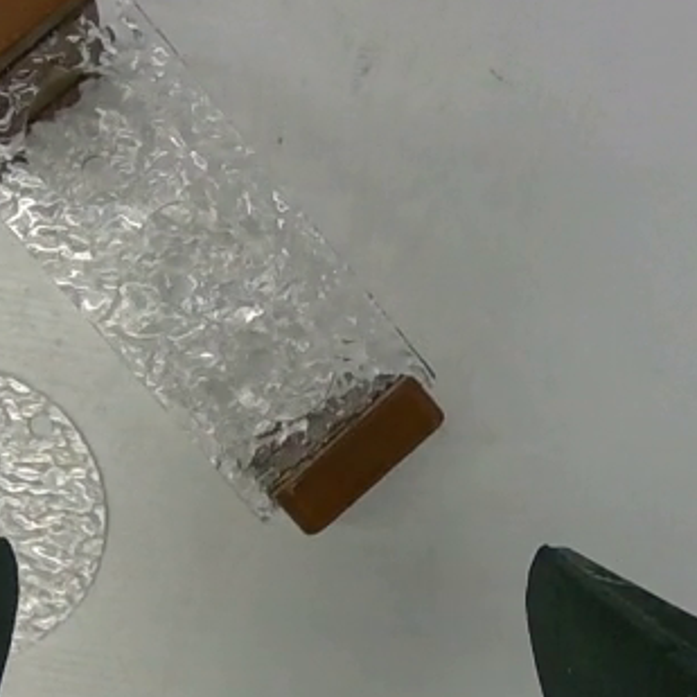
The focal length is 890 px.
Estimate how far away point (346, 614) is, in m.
0.37
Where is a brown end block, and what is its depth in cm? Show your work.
Pixel: (404, 418)
Endpoints: (291, 518), (427, 396)
Span in pixels = sqrt((427 - 291)**2 + (518 - 396)**2) = 183 px
True span ~ 5.8 cm
Depth = focal length * true span / span in pixels = 890 * 5.8 / 183 = 28.2 cm
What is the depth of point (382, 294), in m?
0.36
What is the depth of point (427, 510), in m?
0.37
